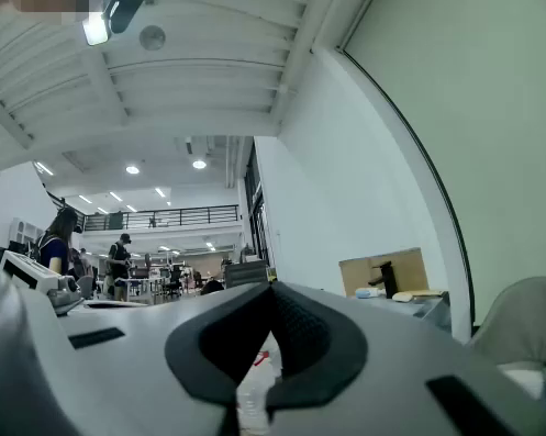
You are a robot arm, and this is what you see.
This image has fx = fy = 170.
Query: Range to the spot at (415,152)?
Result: 65.6 cm
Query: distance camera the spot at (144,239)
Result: 357.9 cm
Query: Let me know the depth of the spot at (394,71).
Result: 65.3 cm
